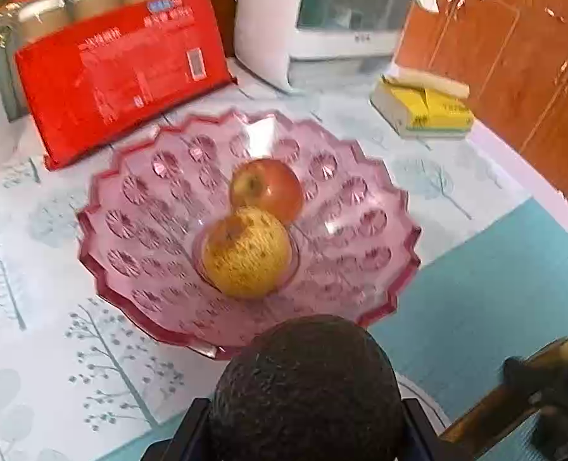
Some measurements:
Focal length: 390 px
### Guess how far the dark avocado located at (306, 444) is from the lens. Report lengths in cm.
Approximately 8.0 cm.

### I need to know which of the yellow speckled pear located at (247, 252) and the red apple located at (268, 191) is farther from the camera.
That would be the red apple.

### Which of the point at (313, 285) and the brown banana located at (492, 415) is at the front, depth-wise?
Closer: the brown banana located at (492, 415)

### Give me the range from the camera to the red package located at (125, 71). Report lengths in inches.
16.1 in from the camera.

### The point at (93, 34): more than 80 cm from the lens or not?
Nope

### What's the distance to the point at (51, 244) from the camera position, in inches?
The depth is 13.3 in.

